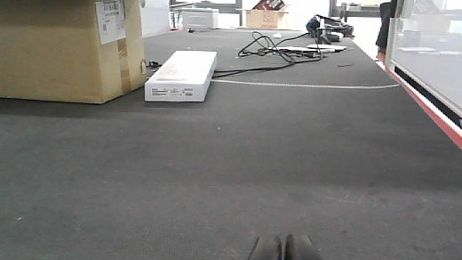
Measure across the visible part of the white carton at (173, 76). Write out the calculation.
Actual span ≈ 14.9 cm
Opposite edges: (152, 76), (211, 76)
Span in the image = 211 - 152 = 59 px
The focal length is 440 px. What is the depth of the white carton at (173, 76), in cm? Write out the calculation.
Distance = focal length · actual span / span in the image = 440 · 14.9 / 59 = 111.1 cm
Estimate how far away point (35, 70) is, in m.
0.99
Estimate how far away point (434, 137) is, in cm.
83.8
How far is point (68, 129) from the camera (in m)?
0.82
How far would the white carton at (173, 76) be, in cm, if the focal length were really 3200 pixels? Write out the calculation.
Distance = focal length · actual span / span in the image = 3200 · 14.9 / 59 = 808.1 cm
